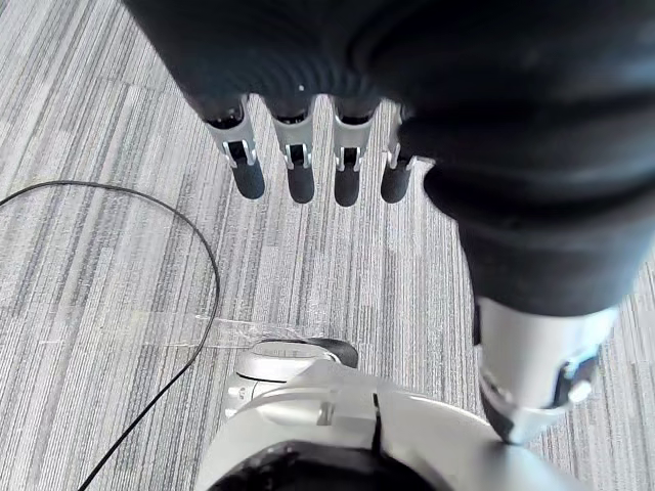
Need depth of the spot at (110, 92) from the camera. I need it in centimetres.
62.9 centimetres

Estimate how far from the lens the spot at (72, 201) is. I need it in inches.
22.1 inches

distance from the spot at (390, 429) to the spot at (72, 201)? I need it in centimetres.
68.7 centimetres

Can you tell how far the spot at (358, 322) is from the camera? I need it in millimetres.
644 millimetres

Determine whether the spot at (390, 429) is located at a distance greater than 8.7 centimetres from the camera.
yes

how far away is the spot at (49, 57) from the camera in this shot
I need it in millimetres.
618 millimetres

